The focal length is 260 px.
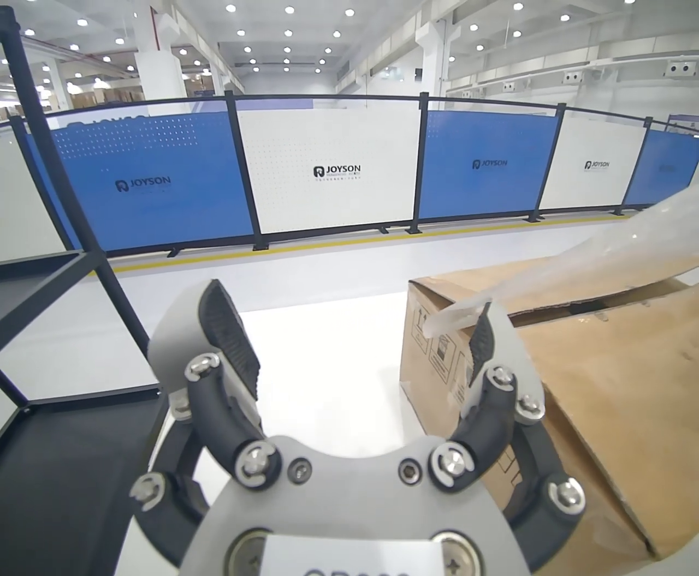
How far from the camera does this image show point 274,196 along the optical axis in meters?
2.166

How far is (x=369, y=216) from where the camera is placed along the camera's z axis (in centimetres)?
243.1

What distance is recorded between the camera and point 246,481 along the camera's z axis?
0.055m

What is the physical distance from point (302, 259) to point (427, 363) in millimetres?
1946

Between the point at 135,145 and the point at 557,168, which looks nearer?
the point at 135,145

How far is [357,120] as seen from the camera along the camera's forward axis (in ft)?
6.594

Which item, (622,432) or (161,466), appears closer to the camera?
(161,466)

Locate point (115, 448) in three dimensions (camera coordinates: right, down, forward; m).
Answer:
(-0.469, 0.310, 0.469)

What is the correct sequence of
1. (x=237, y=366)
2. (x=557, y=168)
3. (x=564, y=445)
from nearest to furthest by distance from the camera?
(x=237, y=366) → (x=564, y=445) → (x=557, y=168)

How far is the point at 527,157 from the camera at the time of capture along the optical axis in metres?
2.417

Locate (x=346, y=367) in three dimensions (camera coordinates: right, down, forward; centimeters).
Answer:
(-1.5, 11.8, 38.7)

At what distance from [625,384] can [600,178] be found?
377.9 centimetres

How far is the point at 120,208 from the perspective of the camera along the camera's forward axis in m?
2.017

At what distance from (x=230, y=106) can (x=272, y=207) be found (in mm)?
763

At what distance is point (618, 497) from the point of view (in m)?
0.098

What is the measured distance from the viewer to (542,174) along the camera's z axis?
8.313ft

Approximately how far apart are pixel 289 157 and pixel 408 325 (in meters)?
2.145

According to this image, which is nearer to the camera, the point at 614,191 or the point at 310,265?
the point at 310,265

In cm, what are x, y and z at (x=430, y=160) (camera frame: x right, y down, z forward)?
(64.0, -112.2, 227.4)

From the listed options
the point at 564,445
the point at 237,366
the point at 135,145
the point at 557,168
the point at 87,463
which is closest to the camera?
the point at 237,366

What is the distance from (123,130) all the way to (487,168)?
3020 mm

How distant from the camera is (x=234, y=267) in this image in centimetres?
201.3

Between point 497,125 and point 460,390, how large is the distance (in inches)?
108.60
